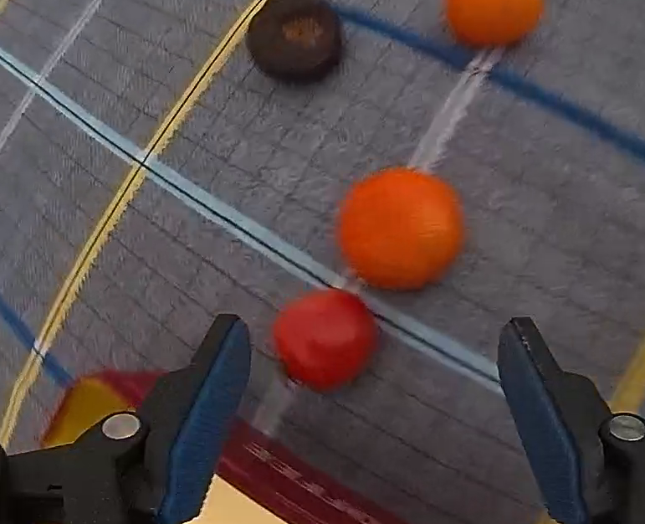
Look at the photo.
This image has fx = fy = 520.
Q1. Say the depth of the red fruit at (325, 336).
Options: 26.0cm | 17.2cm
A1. 17.2cm

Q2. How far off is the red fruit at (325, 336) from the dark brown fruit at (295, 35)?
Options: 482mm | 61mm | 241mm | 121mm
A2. 121mm

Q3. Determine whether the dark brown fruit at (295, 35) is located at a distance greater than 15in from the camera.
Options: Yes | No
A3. No

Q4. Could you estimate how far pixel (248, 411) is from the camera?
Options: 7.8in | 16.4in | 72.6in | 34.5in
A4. 7.8in

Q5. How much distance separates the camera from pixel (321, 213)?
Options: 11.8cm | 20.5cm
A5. 20.5cm

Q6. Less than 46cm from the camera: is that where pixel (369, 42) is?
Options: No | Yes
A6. Yes

